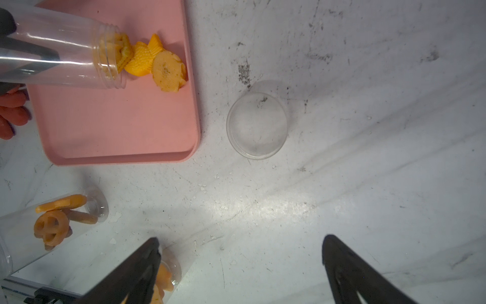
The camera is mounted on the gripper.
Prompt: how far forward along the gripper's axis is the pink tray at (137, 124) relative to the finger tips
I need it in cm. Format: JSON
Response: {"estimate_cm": 16.1}

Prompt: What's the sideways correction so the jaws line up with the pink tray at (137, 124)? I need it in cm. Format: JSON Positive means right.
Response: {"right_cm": -14.4}

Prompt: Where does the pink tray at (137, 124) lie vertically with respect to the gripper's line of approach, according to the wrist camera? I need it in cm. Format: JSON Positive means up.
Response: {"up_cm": 1.1}

